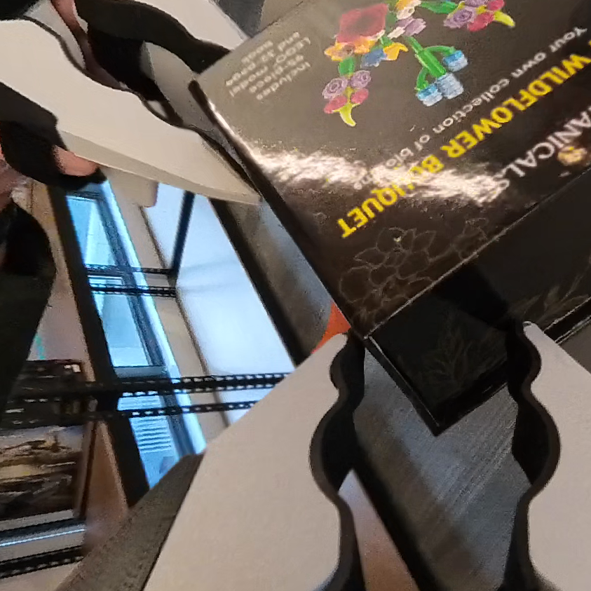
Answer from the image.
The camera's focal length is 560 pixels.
What's the range from the camera to the spot at (x=507, y=42) (m)?
=> 0.142
the spot at (x=371, y=536) further than 3 m from cam
Write 1 for yes and 0 for no.
=> 0
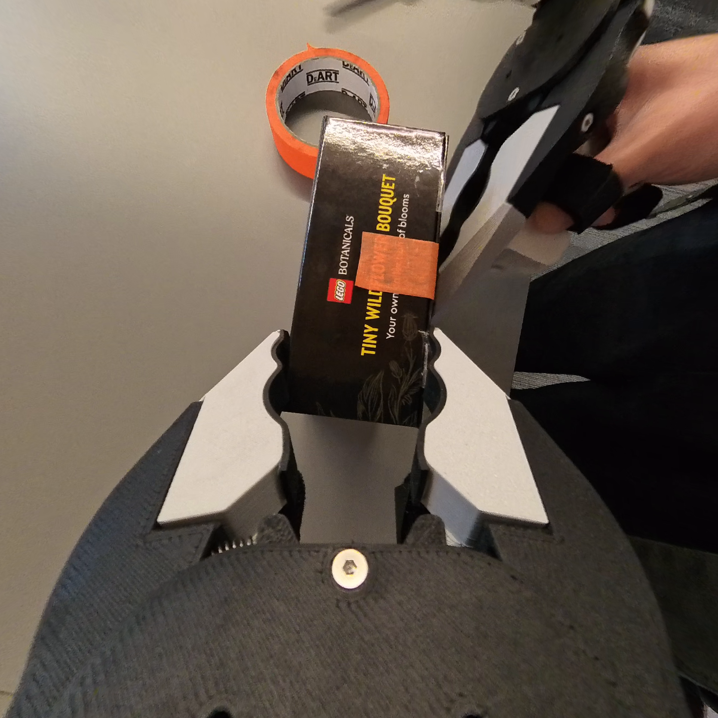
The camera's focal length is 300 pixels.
What's the range from the camera to the spot at (x=657, y=554) (m)?
=> 0.168
the spot at (x=355, y=344) further than 0.27 m from cam
Write 1 for yes and 0 for no.
=> 0
